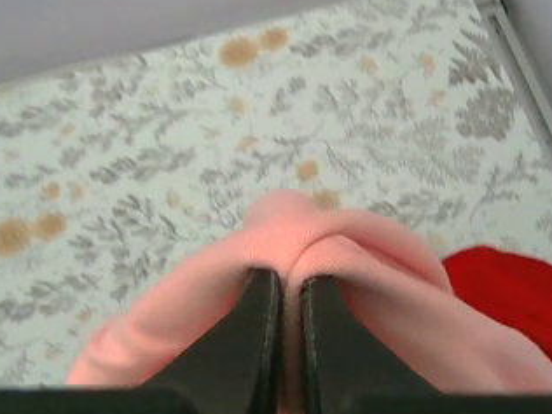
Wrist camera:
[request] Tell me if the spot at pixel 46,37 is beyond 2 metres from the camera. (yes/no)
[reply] no
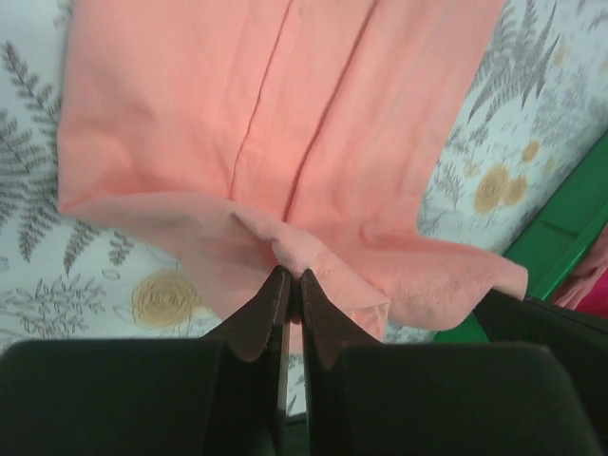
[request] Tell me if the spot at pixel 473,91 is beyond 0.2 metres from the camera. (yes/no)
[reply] yes
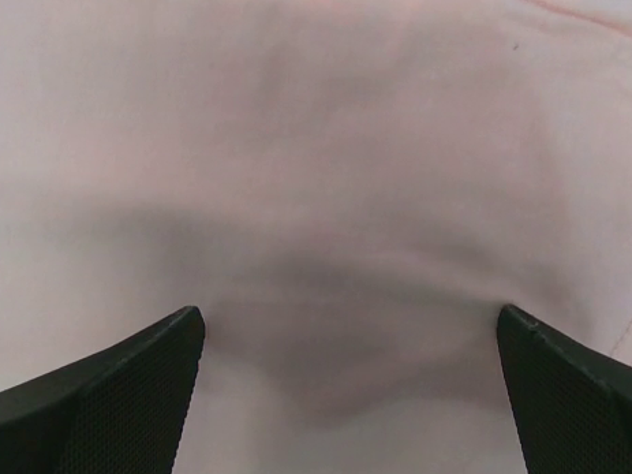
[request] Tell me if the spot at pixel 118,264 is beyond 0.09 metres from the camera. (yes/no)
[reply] yes
